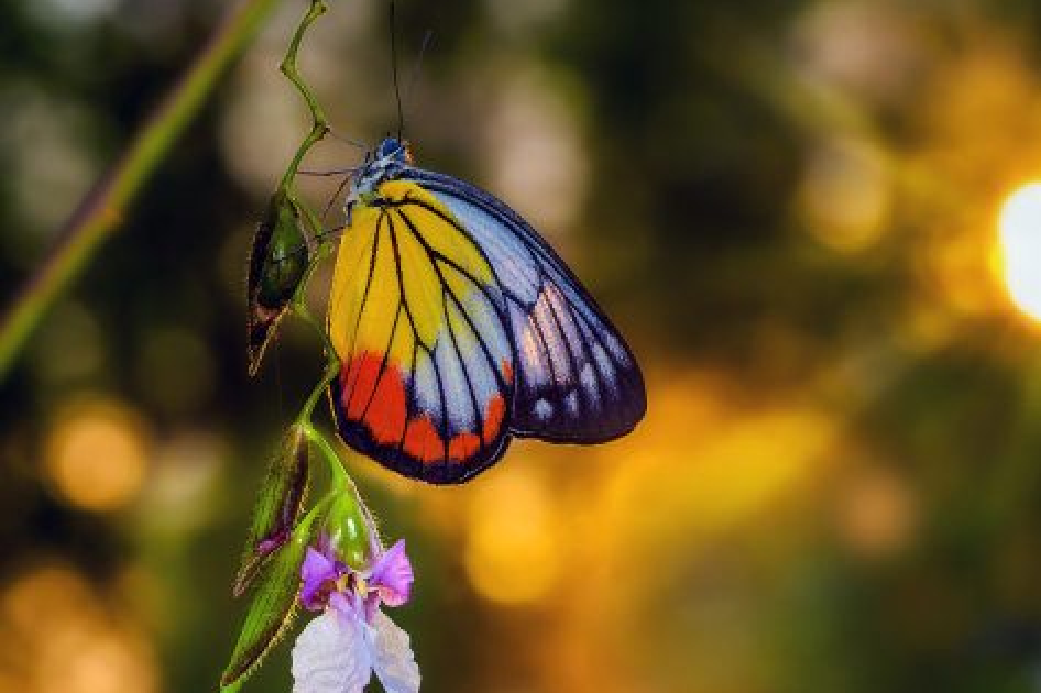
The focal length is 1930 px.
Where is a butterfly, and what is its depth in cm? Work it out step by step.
Location: (461, 331)
Opposite edges: (346, 203), (566, 441)
Size in the image = √((566 − 346)² + (441 − 203)²) = 324 px
Real size ≈ 3.5 cm
Depth = focal length × real size ÷ size in the image = 1930 × 3.5 ÷ 324 = 20.8 cm
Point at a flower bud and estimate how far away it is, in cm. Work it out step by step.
Location: (274, 271)
Opposite edges: (254, 372), (287, 196)
Size in the image = √((287 − 254)² + (372 − 196)²) = 179 px
Real size ≈ 1.7 cm
Depth = focal length × real size ÷ size in the image = 1930 × 1.7 ÷ 179 = 18.3 cm
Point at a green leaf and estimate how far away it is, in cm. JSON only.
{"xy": [265, 619], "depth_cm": 19.0}
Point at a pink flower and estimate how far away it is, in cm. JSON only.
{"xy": [353, 641], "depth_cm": 18.9}
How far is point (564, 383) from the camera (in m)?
0.204
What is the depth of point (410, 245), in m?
0.218
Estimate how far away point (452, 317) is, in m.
0.211
